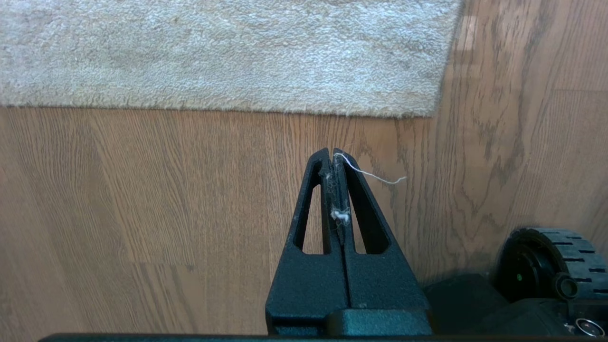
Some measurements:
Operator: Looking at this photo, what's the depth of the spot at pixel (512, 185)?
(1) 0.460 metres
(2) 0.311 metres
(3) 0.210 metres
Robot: 1
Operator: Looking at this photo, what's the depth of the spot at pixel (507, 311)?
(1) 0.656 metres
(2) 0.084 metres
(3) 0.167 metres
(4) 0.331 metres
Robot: 4
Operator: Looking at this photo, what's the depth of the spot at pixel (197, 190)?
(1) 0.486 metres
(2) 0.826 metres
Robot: 1
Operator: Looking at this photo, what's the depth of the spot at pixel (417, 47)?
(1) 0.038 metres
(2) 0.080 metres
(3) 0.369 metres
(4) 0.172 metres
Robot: 3
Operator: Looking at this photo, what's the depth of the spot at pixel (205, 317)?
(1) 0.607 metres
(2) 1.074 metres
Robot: 1
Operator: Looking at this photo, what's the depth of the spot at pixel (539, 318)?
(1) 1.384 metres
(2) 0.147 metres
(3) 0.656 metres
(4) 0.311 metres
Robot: 4
